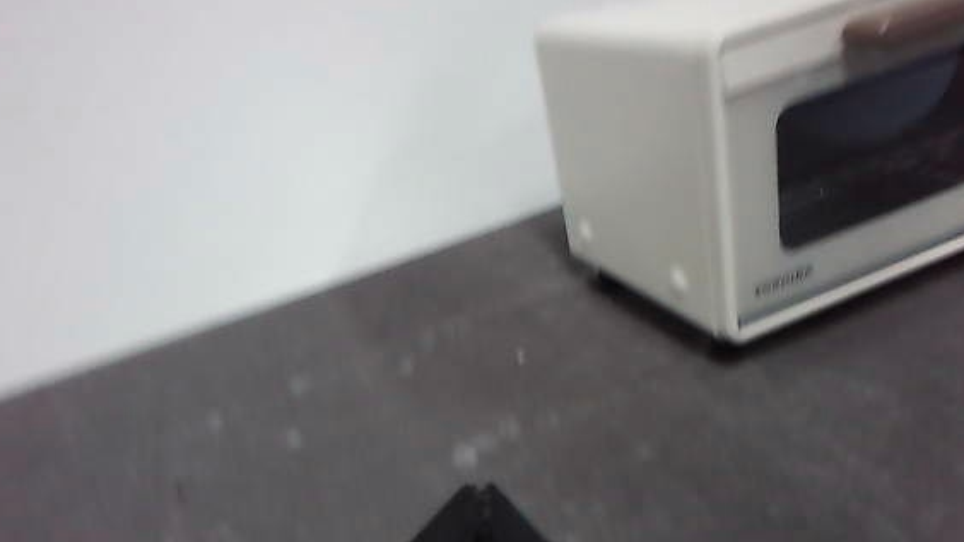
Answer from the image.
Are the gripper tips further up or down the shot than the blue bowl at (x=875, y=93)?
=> down
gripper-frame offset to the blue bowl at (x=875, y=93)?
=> right 215 millimeters; up 56 millimeters; forward 330 millimeters
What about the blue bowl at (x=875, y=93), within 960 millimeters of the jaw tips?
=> yes
